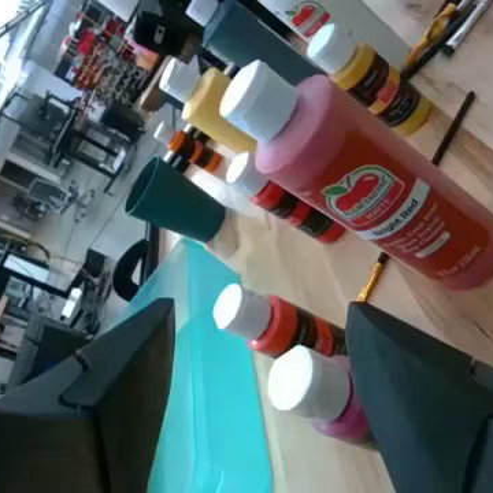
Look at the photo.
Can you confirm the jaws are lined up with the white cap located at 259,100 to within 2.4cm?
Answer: no
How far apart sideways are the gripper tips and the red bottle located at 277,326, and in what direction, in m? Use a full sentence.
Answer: The lateral offset of the red bottle located at 277,326 from the gripper fingertips is 0.017m right.
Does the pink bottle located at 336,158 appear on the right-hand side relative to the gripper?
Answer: yes
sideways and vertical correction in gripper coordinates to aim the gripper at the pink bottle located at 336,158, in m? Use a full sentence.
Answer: In the tool frame, pointing the fingers straight at the pink bottle located at 336,158 calls for a shift of 0.034m right and 0.029m up.
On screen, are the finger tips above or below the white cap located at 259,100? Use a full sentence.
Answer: In the frame, the finger tips are below the white cap located at 259,100.
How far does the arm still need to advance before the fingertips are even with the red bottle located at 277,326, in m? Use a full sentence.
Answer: Moving straight along its axis, the tool tip reaches the level of the red bottle located at 277,326 after 0.118m.
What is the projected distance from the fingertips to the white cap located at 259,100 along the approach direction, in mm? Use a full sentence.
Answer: To be level with the white cap located at 259,100, the gripper must still advance 91mm.
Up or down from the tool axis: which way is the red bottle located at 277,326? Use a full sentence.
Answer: To aim directly at the red bottle located at 277,326, the end effector must shift, in its own frame, down.
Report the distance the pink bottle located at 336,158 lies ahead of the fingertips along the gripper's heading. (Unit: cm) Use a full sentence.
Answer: In the pointing direction, the distance still to close between the jaws and the pink bottle located at 336,158 is 8.8cm.
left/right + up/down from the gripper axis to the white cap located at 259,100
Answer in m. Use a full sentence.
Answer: The in-plane displacement from the gripper axis to the white cap located at 259,100 amounts to 0.002m right and 0.051m up.
